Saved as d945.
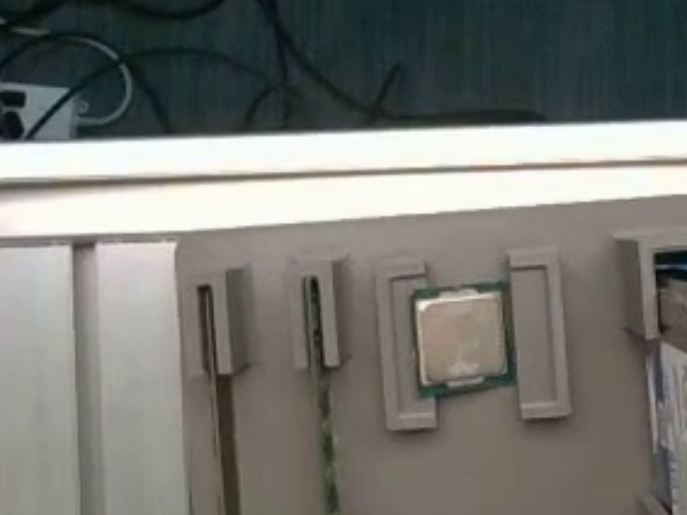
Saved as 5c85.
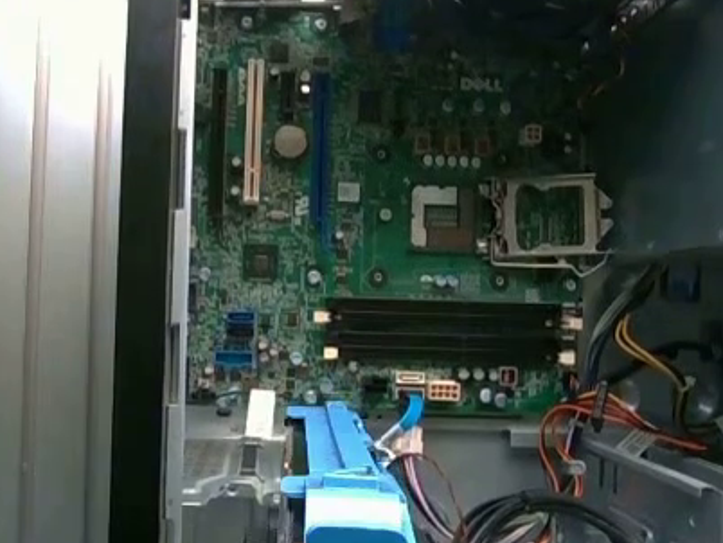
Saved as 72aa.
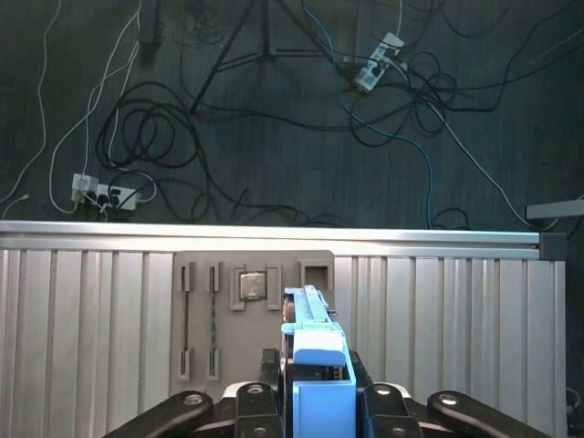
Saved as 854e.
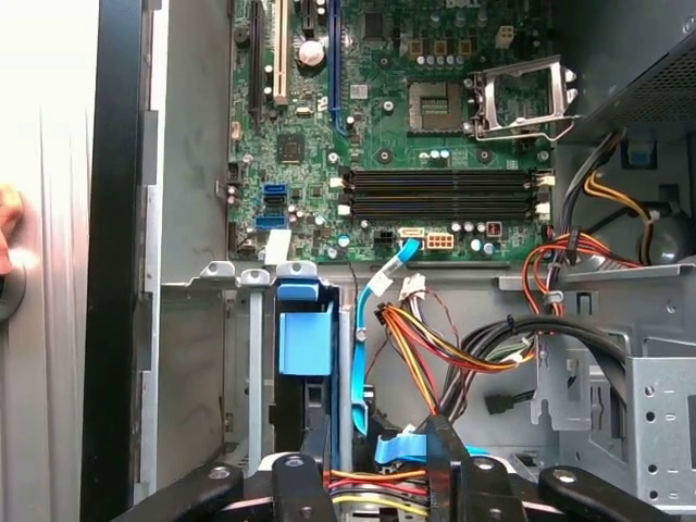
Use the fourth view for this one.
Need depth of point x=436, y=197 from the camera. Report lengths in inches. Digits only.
12.4
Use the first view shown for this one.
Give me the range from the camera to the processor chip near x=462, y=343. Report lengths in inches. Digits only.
13.4
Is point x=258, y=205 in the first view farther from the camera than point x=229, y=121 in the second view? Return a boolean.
false
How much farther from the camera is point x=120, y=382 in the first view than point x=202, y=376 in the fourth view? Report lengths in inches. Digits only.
3.4
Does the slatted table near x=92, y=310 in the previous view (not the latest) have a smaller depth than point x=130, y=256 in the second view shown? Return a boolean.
false
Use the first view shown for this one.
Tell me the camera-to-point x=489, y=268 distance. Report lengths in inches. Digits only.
13.5
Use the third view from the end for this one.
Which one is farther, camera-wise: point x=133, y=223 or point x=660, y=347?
point x=660, y=347
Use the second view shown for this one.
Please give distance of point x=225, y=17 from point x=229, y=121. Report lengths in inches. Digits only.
2.5
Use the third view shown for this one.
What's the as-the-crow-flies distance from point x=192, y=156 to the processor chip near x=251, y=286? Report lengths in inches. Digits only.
37.4
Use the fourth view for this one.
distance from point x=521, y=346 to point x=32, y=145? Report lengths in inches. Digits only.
16.4
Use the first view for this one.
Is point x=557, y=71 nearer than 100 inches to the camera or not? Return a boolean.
true
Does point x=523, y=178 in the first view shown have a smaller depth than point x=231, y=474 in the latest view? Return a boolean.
false
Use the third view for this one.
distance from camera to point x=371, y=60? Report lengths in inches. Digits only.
51.6
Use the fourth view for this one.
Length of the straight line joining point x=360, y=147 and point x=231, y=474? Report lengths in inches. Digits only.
10.5
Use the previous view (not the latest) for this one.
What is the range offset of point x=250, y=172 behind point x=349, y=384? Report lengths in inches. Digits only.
46.8
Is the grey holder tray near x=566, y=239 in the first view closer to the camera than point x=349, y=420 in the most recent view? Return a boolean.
false
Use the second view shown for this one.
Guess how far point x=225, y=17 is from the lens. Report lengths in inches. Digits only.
16.9
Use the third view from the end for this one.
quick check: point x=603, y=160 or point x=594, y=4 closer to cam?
point x=594, y=4
